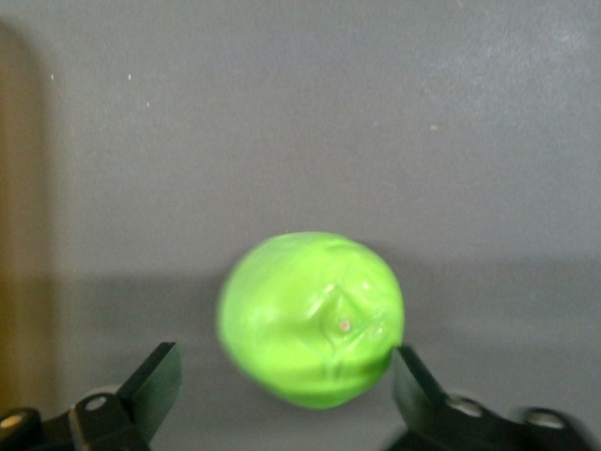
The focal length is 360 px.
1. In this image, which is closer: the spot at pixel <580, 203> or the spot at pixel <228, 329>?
spot at pixel <228, 329>
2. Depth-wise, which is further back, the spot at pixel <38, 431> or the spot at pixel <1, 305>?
spot at pixel <1, 305>
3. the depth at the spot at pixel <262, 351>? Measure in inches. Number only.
5.3
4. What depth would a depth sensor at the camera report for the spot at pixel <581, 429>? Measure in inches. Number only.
7.9
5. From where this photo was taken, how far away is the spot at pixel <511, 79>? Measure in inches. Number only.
7.3
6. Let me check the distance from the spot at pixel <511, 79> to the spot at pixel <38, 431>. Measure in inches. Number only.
9.4
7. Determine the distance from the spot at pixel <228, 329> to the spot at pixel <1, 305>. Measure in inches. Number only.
6.0
